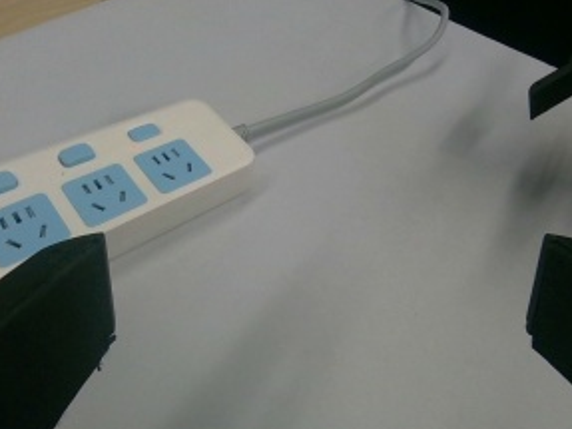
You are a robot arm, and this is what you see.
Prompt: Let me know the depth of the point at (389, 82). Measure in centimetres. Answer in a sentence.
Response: The distance from the camera to the point at (389, 82) is 40.2 cm.

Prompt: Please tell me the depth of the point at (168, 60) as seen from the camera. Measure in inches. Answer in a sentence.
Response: Measured from the camera, the point at (168, 60) is 14.2 in away.

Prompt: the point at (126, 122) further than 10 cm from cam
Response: yes

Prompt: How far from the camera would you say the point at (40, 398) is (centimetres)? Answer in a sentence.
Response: The depth of the point at (40, 398) is 6.4 cm.

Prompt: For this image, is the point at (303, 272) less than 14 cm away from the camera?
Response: no

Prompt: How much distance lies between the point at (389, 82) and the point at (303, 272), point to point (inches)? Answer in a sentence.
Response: The estimated distance from the point at (303, 272) to the point at (389, 82) is 9.0 in.

